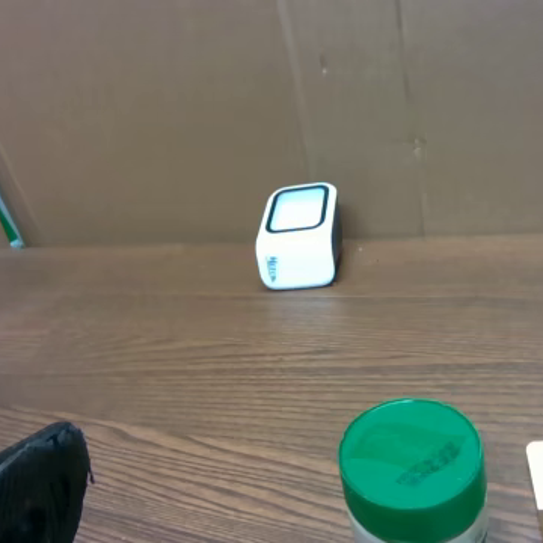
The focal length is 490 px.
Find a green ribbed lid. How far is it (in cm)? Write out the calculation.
Pixel: (412, 454)
Edge pixels: (341, 471), (483, 471)
Size in pixels = 483 − 341 = 142 px
Real size ≈ 6.1 cm
Depth = focal length × real size / size in pixels = 490 × 6.1 / 142 = 21.0 cm
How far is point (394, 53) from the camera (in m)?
0.550
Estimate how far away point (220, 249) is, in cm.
73.6
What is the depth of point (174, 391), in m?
0.435
